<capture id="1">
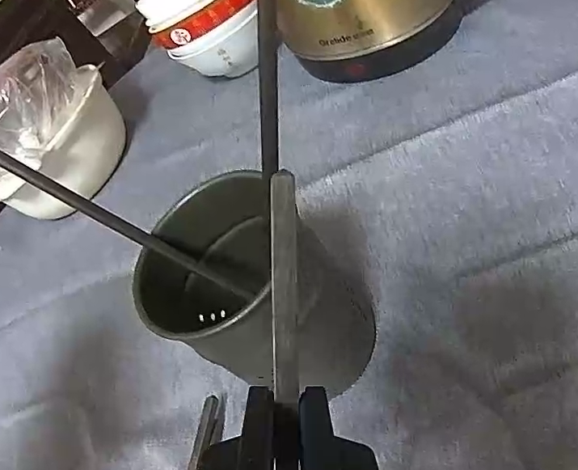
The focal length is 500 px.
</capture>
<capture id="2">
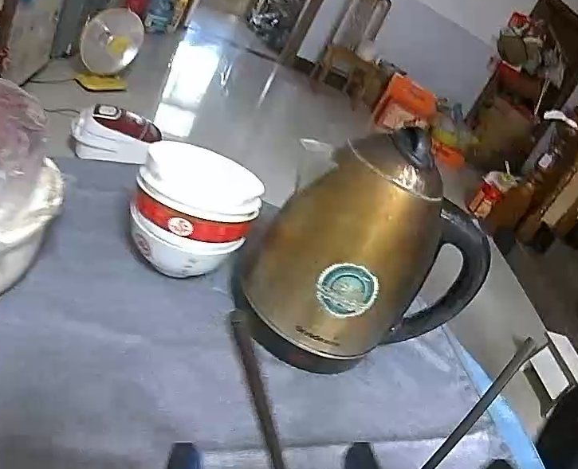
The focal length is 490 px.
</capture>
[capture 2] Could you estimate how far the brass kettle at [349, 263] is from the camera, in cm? 40.4
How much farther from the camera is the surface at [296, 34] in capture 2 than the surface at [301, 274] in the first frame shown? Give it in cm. 408.0
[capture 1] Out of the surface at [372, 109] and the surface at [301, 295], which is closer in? surface at [301, 295]
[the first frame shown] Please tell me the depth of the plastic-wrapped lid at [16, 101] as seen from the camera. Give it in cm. 39.9
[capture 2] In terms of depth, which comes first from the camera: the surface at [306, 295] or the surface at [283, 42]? surface at [306, 295]
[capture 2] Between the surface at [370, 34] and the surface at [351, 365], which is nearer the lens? surface at [351, 365]
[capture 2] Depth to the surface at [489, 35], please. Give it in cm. 429.1
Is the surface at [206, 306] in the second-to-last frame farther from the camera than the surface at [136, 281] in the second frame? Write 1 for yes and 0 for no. 0
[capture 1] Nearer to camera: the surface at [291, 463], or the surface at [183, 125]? surface at [291, 463]
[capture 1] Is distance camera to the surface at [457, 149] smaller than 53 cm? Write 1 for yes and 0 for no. 1
